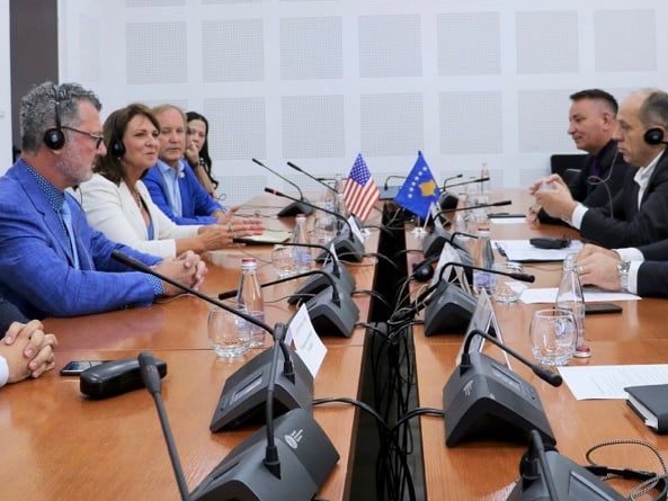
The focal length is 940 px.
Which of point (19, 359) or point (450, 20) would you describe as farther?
point (450, 20)

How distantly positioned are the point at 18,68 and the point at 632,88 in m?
4.96

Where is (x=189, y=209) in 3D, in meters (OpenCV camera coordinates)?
(-0.82, -0.23, 5.42)

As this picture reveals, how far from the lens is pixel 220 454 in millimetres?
1422

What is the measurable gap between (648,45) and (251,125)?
3.52 meters

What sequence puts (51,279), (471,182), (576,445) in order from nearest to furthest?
(576,445) < (51,279) < (471,182)

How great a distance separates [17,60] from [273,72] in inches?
91.1

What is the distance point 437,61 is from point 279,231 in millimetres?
4317

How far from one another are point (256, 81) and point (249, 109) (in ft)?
0.83

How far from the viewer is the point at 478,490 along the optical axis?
1.24 meters

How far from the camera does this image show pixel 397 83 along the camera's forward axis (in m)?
8.21

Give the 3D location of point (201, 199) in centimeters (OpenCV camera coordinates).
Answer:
(-78, -30, 555)

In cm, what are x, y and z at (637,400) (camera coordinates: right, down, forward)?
(50, 25, 153)

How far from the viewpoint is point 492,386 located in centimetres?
142

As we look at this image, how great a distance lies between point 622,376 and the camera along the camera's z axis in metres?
1.74

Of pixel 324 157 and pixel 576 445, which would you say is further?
pixel 324 157

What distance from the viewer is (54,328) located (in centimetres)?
241

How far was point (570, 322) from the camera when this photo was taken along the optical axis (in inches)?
72.0

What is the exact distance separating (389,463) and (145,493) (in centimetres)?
126

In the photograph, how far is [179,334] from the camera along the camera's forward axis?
7.42 feet

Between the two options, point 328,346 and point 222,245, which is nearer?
point 328,346

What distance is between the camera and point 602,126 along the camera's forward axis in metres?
5.25

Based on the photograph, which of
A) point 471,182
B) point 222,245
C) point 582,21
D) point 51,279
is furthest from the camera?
point 582,21
